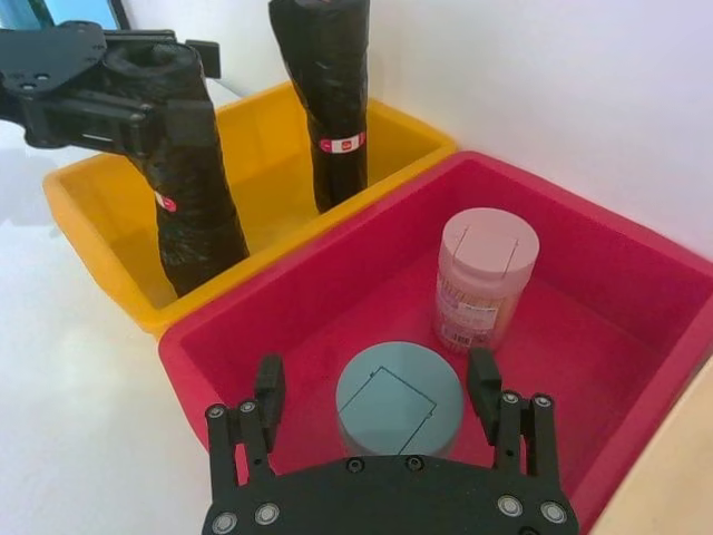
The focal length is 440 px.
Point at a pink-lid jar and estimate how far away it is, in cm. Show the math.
Pixel: (481, 280)
Edge pixels: (438, 272), (524, 286)
Size in pixels = √((524 - 438)² + (286 - 272)²) = 87 px
Actual size ≈ 4.5 cm
Distance from the camera = focal length × actual size / size in pixels = 440 × 4.5 / 87 = 22.8 cm
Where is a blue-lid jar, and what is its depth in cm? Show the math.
Pixel: (400, 411)
Edge pixels: (337, 398), (462, 398)
Size in pixels = 462 - 337 = 125 px
Actual size ≈ 4.7 cm
Distance from the camera = focal length × actual size / size in pixels = 440 × 4.7 / 125 = 16.5 cm
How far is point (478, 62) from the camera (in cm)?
28.2
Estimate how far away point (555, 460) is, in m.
0.129
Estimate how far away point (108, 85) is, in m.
0.194
